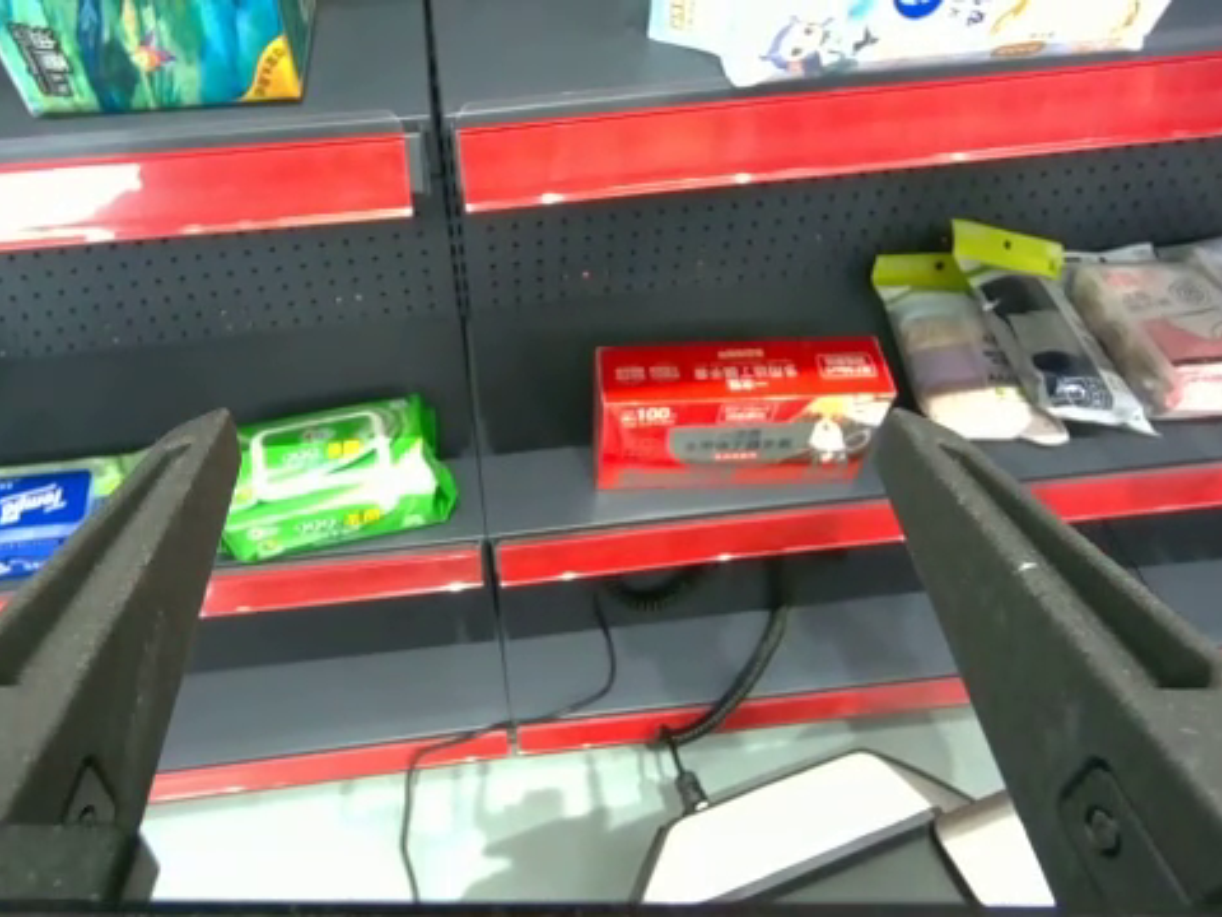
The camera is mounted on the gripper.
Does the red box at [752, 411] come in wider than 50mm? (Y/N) Y.
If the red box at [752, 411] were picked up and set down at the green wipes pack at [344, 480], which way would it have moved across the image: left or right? left
